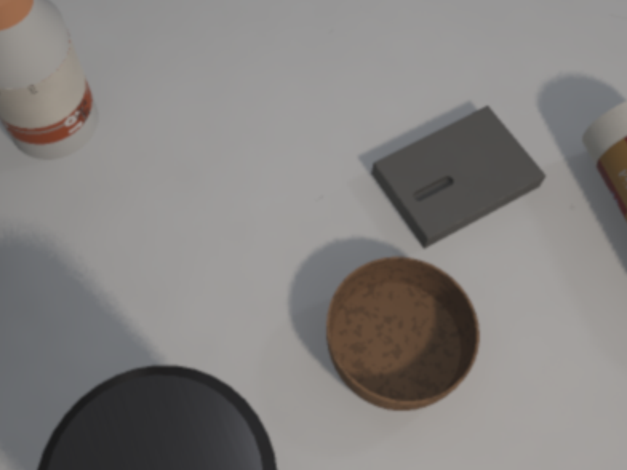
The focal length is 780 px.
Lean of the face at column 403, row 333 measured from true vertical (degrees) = 90
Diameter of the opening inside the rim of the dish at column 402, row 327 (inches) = 2.4
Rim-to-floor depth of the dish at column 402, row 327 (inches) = 0.9
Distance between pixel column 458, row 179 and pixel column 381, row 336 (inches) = 3.3
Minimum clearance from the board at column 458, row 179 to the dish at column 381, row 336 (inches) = 0.7
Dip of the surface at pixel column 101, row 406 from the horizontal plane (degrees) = 1
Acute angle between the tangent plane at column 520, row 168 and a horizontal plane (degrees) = 0
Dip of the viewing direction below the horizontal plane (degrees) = 65
